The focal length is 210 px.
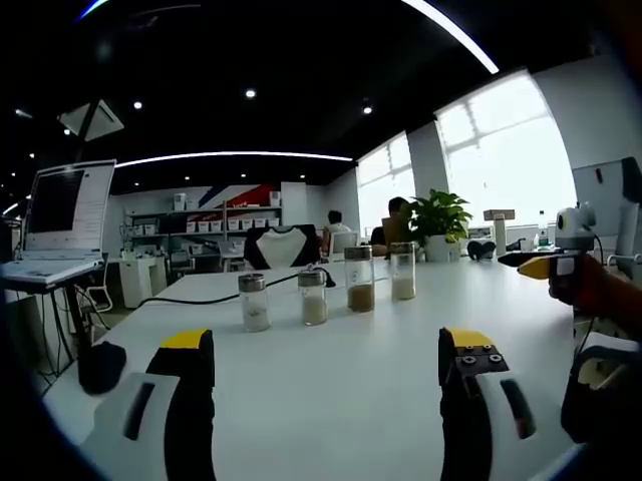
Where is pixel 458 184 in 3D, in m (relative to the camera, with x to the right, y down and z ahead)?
(1.691, -0.711, 2.294)

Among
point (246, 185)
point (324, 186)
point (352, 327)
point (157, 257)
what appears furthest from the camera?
point (324, 186)

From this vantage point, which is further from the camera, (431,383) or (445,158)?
(445,158)

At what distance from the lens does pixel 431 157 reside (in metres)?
2.594

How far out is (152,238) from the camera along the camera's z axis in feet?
11.969

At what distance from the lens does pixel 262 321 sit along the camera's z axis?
0.979 feet

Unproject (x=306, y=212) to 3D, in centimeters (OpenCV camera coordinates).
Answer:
(-56.0, -68.9, 538.0)

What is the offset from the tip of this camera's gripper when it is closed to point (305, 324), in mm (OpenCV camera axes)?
(-35, 89, 204)

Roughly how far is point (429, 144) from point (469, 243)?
2352 mm

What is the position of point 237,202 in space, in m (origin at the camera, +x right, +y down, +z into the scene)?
(-2.252, -0.912, 4.838)

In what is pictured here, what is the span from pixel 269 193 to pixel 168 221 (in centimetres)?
274.8

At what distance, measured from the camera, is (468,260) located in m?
0.862

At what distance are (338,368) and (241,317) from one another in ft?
0.794

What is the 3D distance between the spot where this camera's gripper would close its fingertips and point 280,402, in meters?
0.098

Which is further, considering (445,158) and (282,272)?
(445,158)

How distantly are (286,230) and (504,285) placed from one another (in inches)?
46.26

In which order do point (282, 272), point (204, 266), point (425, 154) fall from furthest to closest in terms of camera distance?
point (204, 266)
point (425, 154)
point (282, 272)

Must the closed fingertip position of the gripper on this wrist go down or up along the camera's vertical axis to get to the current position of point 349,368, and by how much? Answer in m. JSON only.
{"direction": "down", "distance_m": 0.086}

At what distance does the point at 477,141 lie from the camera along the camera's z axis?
1.908m

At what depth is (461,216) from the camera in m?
0.893

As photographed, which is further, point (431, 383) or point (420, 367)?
point (420, 367)

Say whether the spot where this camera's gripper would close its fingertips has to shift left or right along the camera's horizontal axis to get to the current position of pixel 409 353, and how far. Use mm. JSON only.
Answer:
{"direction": "right", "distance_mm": 98}

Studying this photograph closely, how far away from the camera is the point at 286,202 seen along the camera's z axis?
17.096ft

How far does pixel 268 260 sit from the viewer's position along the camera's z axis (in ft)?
3.999

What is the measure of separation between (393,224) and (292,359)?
103.4 cm

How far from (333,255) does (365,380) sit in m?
2.575

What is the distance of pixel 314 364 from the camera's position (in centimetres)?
20.6
